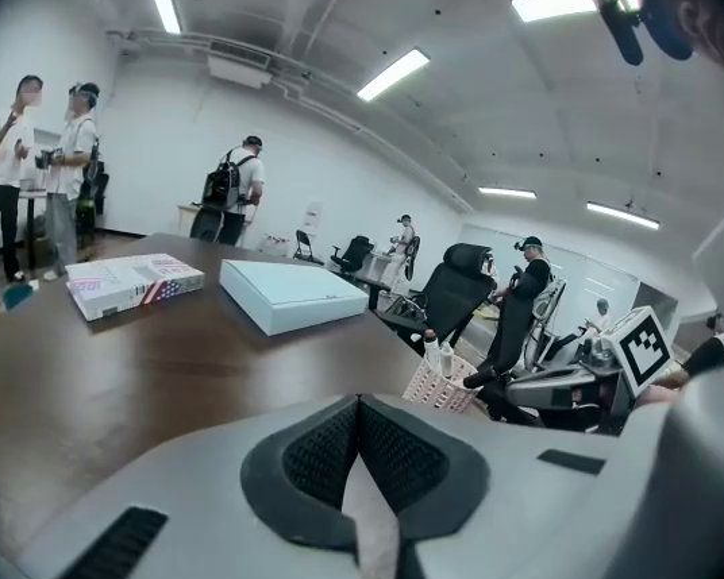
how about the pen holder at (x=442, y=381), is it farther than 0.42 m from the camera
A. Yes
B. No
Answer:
B.
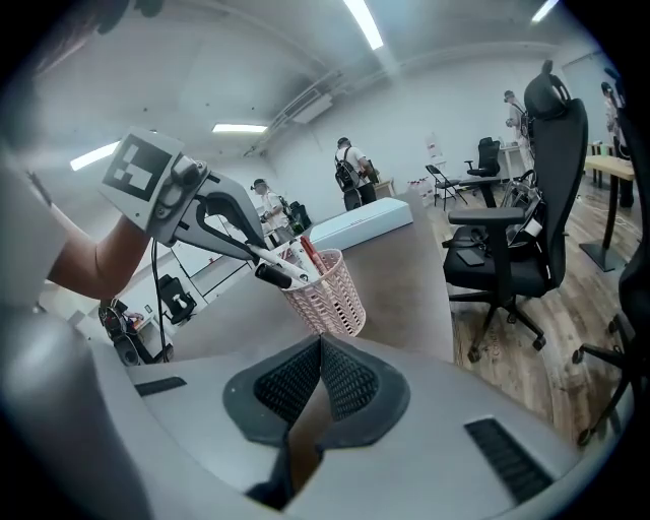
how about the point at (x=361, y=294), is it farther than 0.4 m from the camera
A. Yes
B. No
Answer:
B.
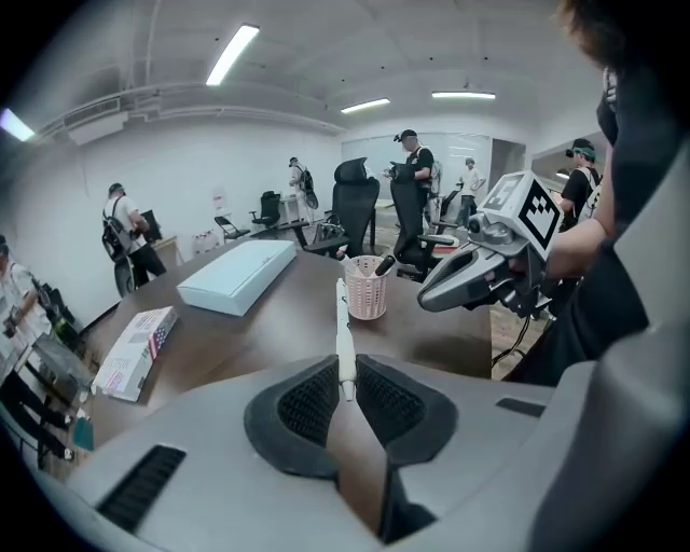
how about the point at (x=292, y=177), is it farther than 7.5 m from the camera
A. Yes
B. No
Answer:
B.
